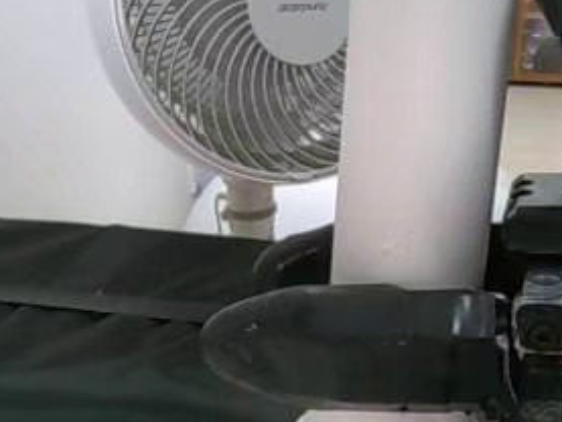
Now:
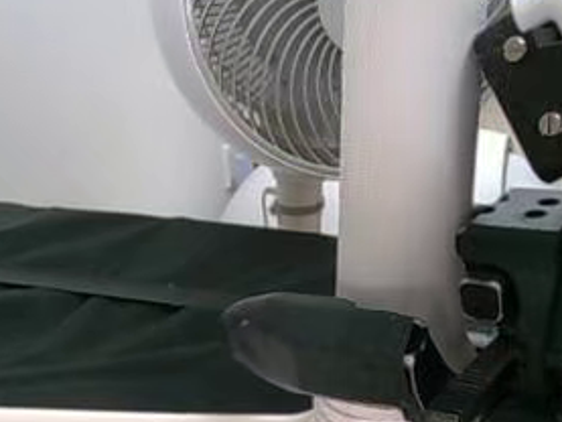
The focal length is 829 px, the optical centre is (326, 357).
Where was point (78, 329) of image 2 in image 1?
[5, 339]
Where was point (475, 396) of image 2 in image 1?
moved
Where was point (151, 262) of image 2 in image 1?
[83, 270]
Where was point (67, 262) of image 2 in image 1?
[0, 272]
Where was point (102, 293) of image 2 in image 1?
[32, 302]
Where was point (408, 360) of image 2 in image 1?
moved
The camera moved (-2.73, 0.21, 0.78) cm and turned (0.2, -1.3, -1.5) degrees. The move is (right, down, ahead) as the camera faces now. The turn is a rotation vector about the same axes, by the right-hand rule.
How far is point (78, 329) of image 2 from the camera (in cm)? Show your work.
Match in image 1: (5, 339)
Lens distortion: small
With the camera's turn undone = (5, 339) rotated by (-0.2, 1.3, 1.5) degrees = (27, 334)
Parallax in x = 27 - 78 = -51 px
Pixels from centre = 27 - 326 = -299 px
Depth = (focal length * move right - pixels from centre * move ahead) / parallax = (829 * (-2.73) - (-299) * 0.78) / (-51) = (-2263.17 - (-233.22)) / (-51) = -2029.95 / (-51) = 39.8 cm
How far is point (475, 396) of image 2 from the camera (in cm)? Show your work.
Match in image 1: it moved, so can't triangulate
Estimated depth: about 21.6 cm
